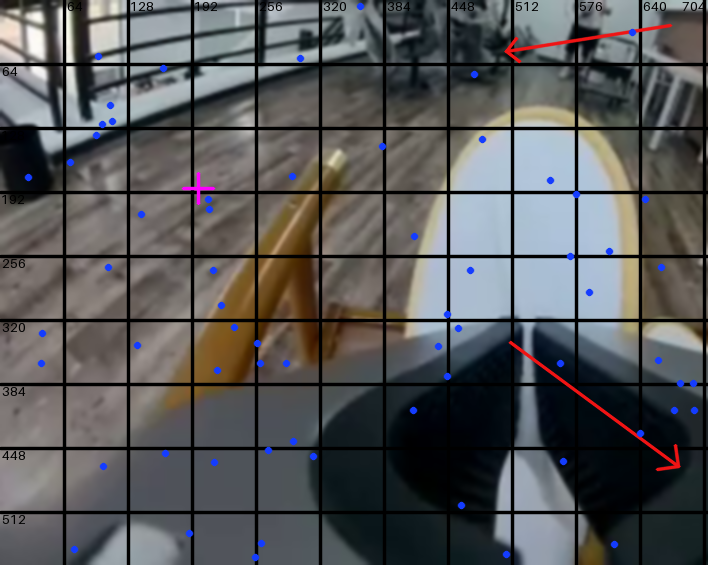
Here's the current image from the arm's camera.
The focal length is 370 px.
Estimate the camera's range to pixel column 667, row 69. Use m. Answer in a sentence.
It's roughly 1.89 meters from the lens.
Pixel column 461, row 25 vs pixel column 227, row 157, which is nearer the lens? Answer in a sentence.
It's pixel column 227, row 157.
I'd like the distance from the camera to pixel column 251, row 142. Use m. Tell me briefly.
Roughly 2.01 meters from the viewpoint.
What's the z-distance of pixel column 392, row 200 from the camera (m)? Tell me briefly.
Roughly 1.67 meters.
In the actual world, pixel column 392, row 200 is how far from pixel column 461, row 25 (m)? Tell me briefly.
Somewhere around 2.28 meters.
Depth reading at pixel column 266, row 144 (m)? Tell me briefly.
Roughly 1.99 meters from the viewpoint.
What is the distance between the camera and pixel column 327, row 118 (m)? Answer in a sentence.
Pixel column 327, row 118 sits about 2.31 meters away.
